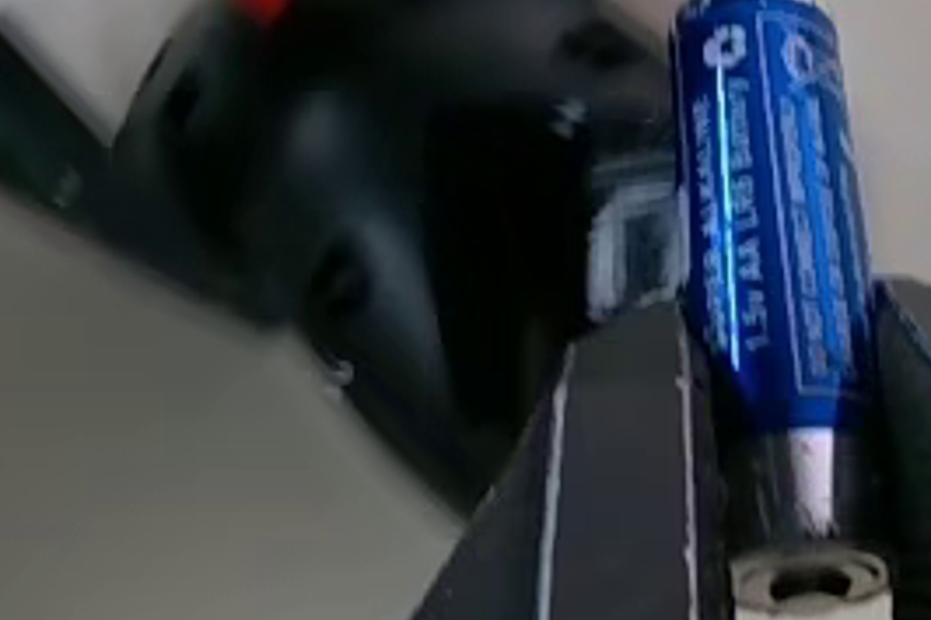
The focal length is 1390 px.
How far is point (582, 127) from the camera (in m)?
0.158
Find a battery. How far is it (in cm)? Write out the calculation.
Pixel: (775, 295)
Endpoints: (684, 299), (869, 289)
Span in the image = sqrt((869 - 684)**2 + (299 - 289)**2) = 185 px
Real span ~ 1.3 cm
Depth = focal length * real span / span in the image = 1390 * 1.3 / 185 = 9.8 cm
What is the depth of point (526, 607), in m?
0.065
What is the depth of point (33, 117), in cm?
16.5
